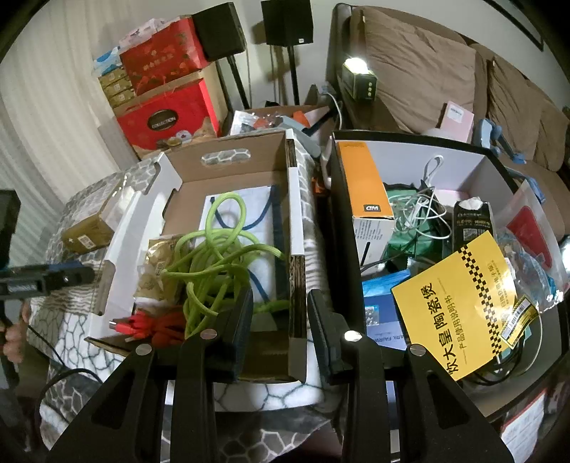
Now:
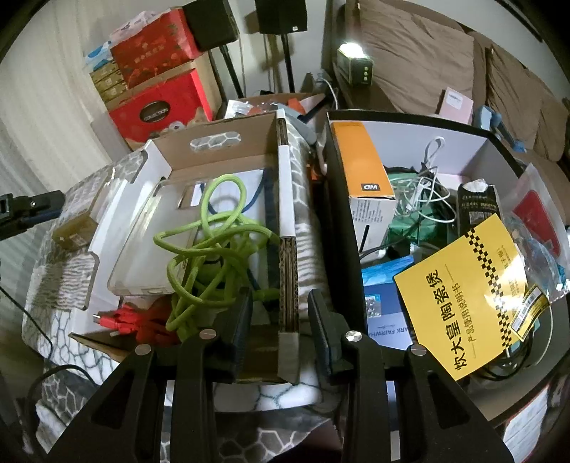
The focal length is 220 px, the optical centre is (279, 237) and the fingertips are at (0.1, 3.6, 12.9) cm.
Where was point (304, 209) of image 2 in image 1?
[309, 225]
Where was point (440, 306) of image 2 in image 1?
[433, 316]
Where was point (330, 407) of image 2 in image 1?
[331, 407]
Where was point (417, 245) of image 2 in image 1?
[414, 259]
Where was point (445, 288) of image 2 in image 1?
[438, 299]
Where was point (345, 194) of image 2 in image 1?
[349, 213]
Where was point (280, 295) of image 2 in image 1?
[289, 306]
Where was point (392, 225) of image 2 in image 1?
[391, 241]
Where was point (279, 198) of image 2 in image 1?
[290, 218]
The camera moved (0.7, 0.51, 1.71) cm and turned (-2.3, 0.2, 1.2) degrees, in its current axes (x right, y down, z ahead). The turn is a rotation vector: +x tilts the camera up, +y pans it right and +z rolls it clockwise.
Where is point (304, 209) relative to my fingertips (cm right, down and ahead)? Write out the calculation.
Match in image 1: (309, 225)
Lens distortion: small
Without the rotation = (309, 225) rotated by (2.3, -0.2, -1.2) degrees = (308, 216)
Disparity in y = 216 - 209 = 7 px, too small to triangulate
Depth ≈ 21.7 cm
Right of the camera = (x - centre x) * depth / focal length = (304 - 279) * 21.7 / 220 = 2.5 cm
Down from the camera = (y - centre y) * depth / focal length = (209 - 237) * 21.7 / 220 = -2.8 cm
Offset = (right, down, depth) - fingertips = (2.5, -2.8, 21.7) - (0.1, 3.6, 12.9) = (2.4, -6.4, 8.8) cm
Between the fingers? no
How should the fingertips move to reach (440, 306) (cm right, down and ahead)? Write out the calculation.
Match in image 1: (433, 316)
Lens distortion: too large to triangulate
Depth ≈ 13.9 cm
Right of the camera ≈ 13.2 cm
Down from the camera ≈ 5.7 cm
Offset = (right, down, depth) - fingertips = (13.2, 5.7, 13.9) - (0.1, 3.6, 12.9) = (13.1, 2.1, 1.0) cm
Between the fingers? no
